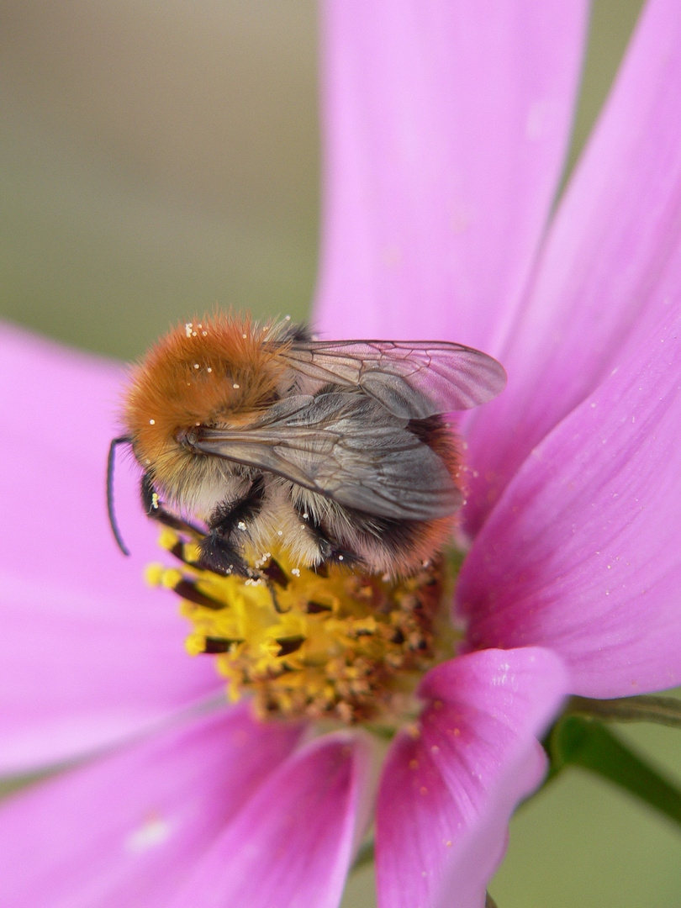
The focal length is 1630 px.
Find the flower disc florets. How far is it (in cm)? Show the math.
Position in the image: (314, 634)
Edges: (150, 582), (447, 656)
Span in the image = √((447 - 150)² + (656 - 582)²) = 306 px
Actual span ≈ 1.1 cm
Depth = focal length · actual span / span in the image = 1630 · 1.1 / 306 = 5.9 cm
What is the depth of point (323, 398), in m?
0.052
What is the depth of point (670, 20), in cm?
5.7
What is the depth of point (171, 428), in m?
0.053
